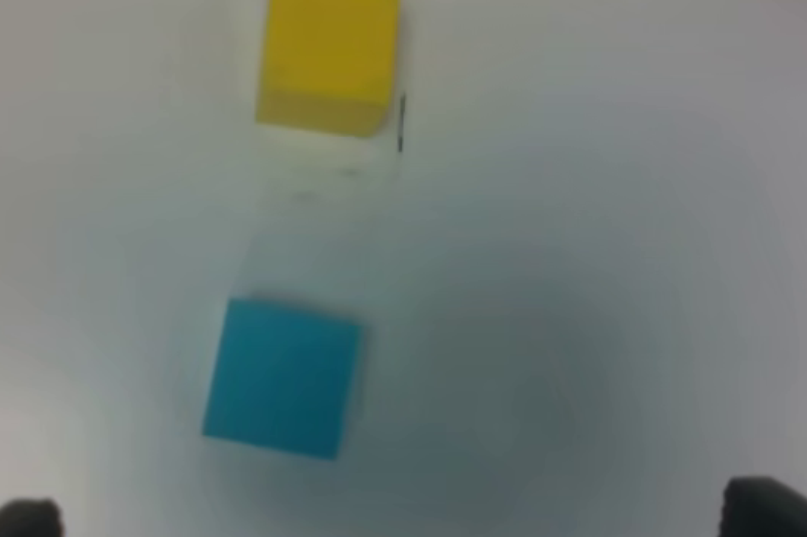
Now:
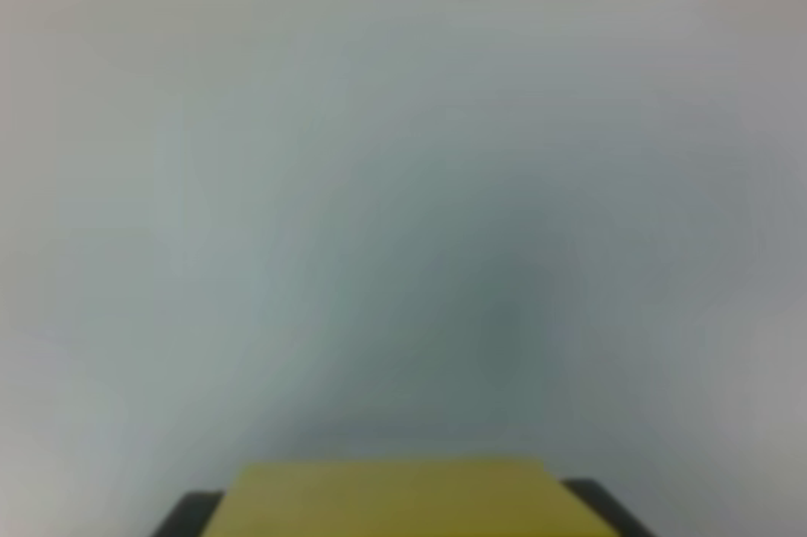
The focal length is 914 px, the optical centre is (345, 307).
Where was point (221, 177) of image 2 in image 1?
out of view
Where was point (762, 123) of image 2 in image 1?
out of view
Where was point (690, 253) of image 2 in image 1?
out of view
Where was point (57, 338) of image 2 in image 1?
out of view
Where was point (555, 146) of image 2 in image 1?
out of view
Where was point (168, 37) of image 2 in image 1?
out of view
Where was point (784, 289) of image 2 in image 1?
out of view
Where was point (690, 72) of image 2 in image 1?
out of view
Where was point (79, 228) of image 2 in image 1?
out of view
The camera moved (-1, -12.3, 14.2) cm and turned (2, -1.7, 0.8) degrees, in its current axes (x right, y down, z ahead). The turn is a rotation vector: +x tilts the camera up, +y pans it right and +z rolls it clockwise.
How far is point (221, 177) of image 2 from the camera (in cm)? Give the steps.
In image 1: out of view, so can't triangulate
Estimated depth ≈ 17.5 cm
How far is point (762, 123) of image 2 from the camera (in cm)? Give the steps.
In image 1: out of view, so can't triangulate
Estimated depth ≈ 18.9 cm
